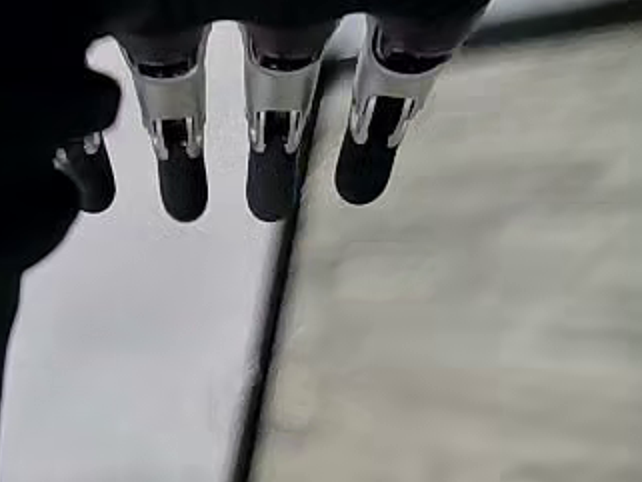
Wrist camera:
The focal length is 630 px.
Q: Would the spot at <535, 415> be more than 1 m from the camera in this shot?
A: no
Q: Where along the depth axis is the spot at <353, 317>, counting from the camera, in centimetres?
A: The camera is 78.3 cm from the spot at <353, 317>.
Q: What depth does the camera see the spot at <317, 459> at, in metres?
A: I'd say 0.749 m.
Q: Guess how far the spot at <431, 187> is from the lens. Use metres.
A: The depth is 0.785 m.
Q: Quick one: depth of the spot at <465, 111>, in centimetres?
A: Depth: 79.1 cm.
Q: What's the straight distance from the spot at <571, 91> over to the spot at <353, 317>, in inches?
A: Just about 12.6 in.
